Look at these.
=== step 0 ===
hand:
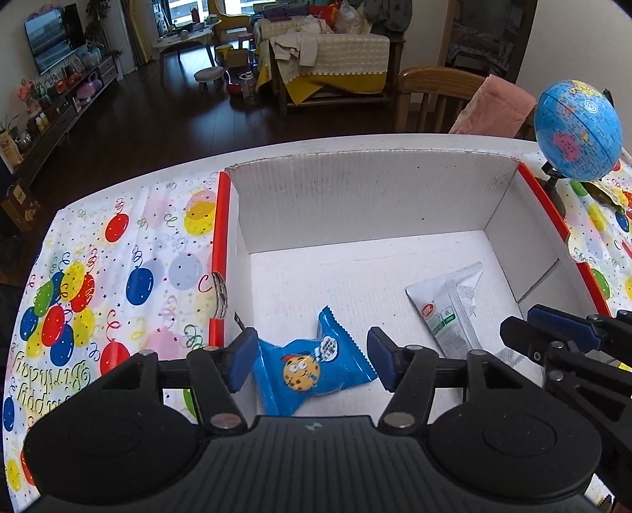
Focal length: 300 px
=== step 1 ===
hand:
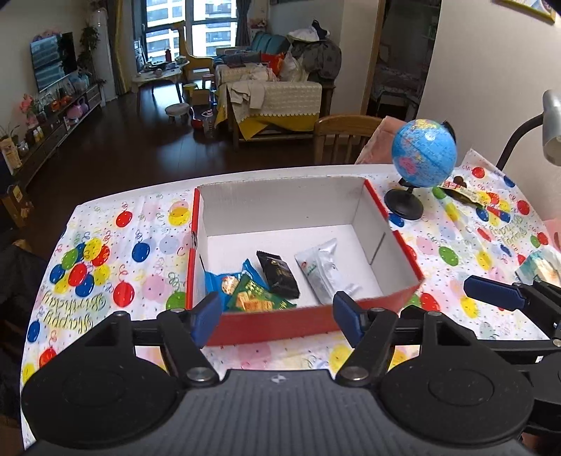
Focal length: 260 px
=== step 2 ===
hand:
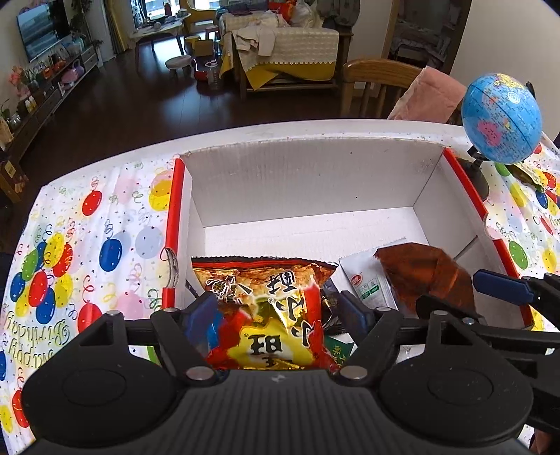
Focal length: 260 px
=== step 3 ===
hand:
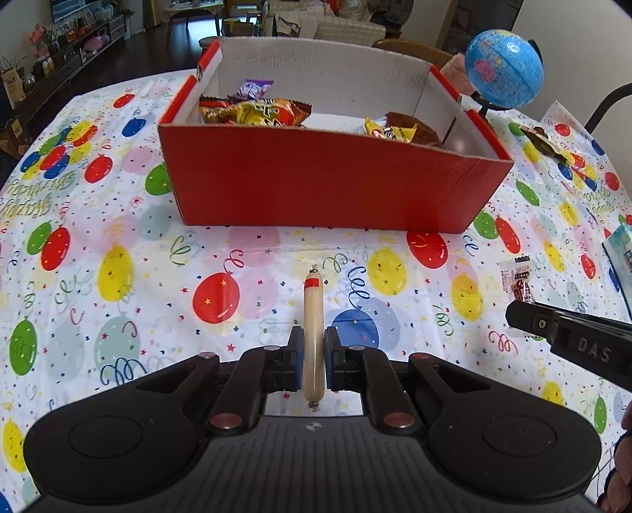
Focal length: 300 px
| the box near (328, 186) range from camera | 8.4 inches |
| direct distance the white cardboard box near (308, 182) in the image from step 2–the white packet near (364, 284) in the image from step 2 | 4.5 inches |
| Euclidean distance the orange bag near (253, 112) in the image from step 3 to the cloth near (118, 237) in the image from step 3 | 6.4 inches |
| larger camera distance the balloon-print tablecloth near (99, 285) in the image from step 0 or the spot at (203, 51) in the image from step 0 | the spot at (203, 51) in the image from step 0 |
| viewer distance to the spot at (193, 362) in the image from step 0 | 3.5 inches |
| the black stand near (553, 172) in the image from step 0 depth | 11.3 inches |
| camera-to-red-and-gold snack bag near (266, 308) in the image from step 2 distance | 5.9 inches |
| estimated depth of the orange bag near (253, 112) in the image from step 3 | 8.0 inches |
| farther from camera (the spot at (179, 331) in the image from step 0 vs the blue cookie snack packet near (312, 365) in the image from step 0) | the spot at (179, 331) in the image from step 0 |
